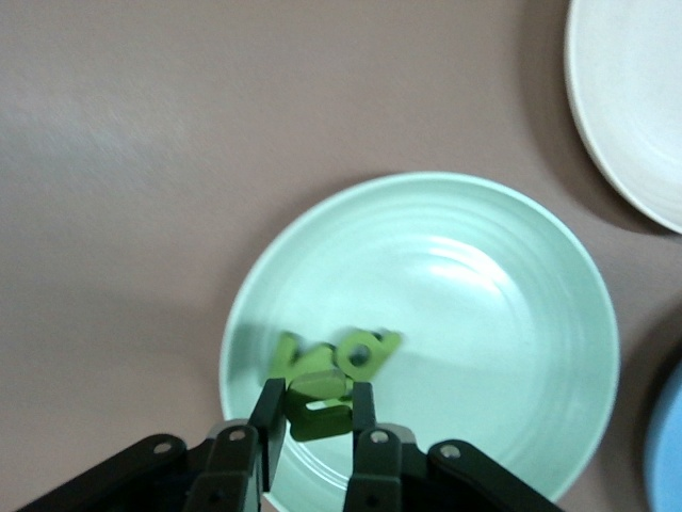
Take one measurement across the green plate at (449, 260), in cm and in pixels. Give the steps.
Real size: about 18.8 cm
Edge pixels: (251, 272), (619, 364)
Size in the image = sqrt((619 - 251)^2 + (364 - 272)^2) = 379 px
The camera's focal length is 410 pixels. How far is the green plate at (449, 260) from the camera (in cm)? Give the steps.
Distance = focal length * real size / size in the image = 410 * 18.8 / 379 = 20.3 cm
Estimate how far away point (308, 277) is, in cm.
20.5
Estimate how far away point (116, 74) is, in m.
0.196
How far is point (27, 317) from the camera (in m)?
0.208
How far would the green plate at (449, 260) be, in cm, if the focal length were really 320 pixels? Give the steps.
Distance = focal length * real size / size in the image = 320 * 18.8 / 379 = 15.9 cm
